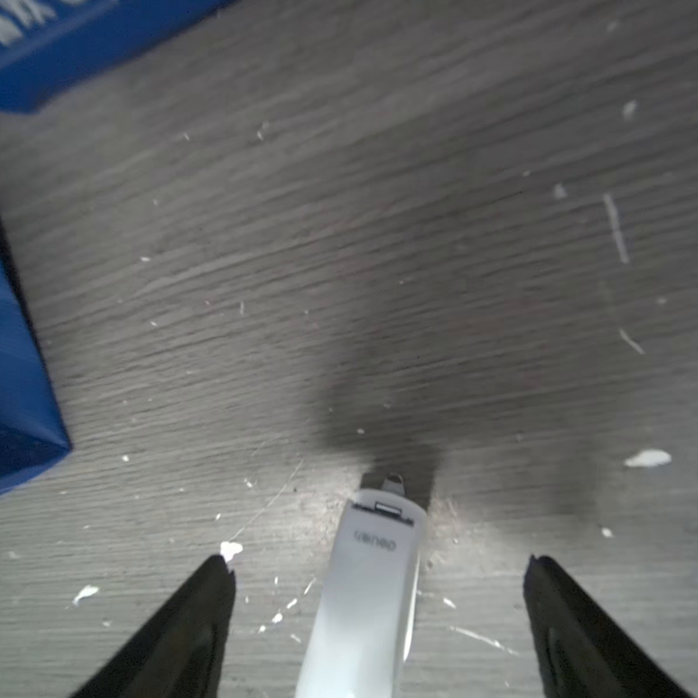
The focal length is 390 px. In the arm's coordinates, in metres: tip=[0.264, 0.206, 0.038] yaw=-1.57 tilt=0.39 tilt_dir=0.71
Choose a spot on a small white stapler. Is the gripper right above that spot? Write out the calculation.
Small white stapler: at (365, 605)
Going straight down, the gripper lands at: (393, 574)
Offset right in the image ~ -0.004 m
Offset up in the image ~ -0.002 m
Image right, in the arm's axes = (cos(yaw), sin(yaw)) = (cos(-1.57), sin(-1.57)) = (0.001, -1.000)
Image up, in the arm's axes = (-sin(yaw), cos(yaw)) = (1.000, 0.001)
Move = offset right * image right + offset up * image up = -0.004 * (0.001, -1.000) + (-0.002) * (1.000, 0.001) = (-0.002, 0.004) m
Goal = tip + move = (0.264, 0.206) + (-0.002, 0.004) = (0.262, 0.210) m
Distance to move = sqrt((-0.002)**2 + 0.004**2) = 0.004 m
Lined up (within 0.02 m)? 0.004 < 0.02, so yes
